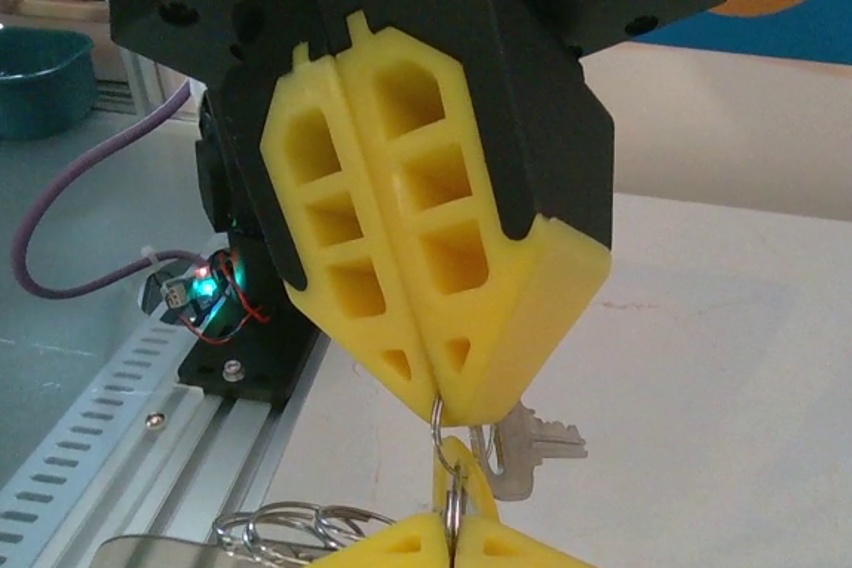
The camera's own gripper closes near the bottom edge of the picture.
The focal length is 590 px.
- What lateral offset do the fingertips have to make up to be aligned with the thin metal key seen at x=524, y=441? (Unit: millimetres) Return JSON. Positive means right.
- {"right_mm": 14}
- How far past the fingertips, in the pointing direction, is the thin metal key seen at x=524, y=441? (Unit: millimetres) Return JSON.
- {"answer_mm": 28}
